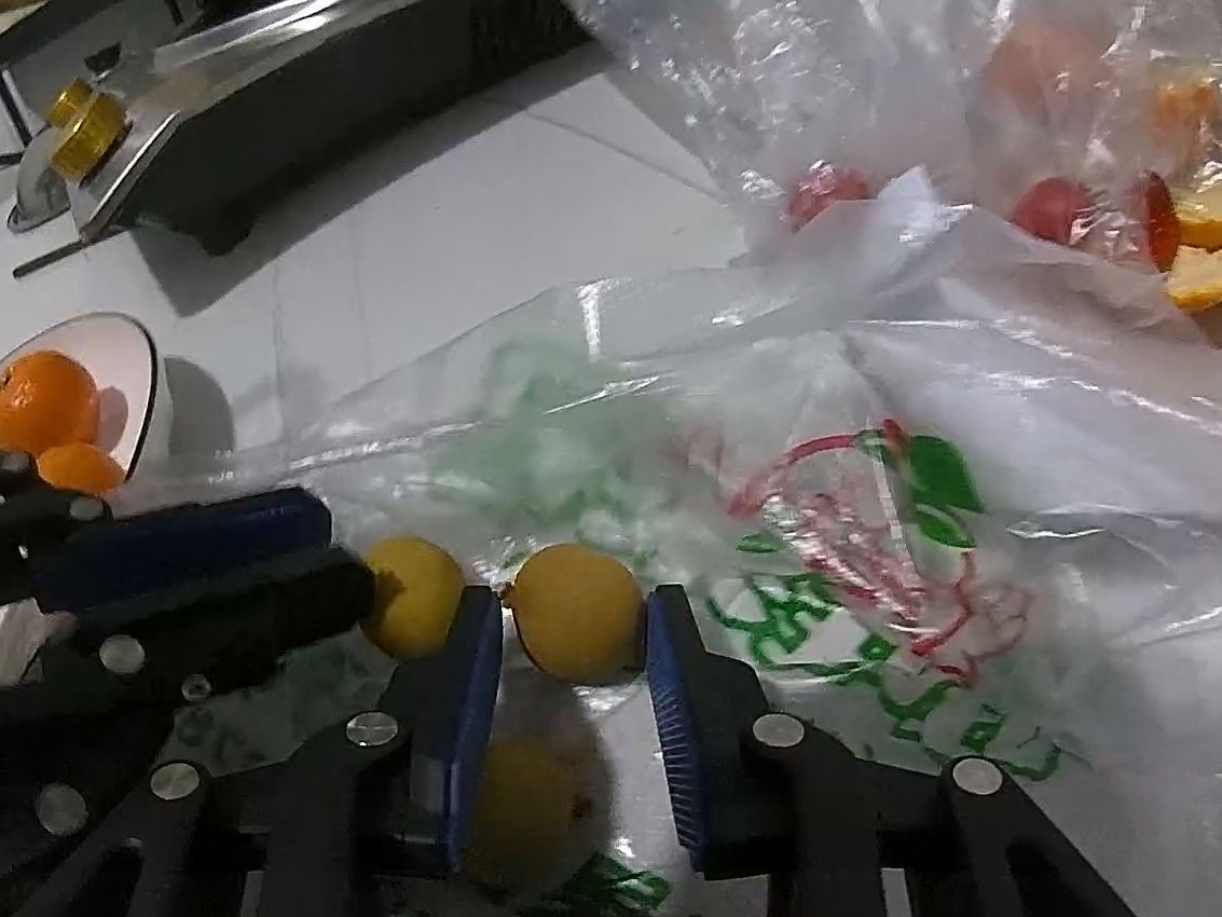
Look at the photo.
Side to side, the width of the small brownish-yellow round fruit near column 577, row 602 is about 0.9 inches.
From where the picture was taken, the small yellow fruit near column 529, row 797 is about 3.8 inches away.
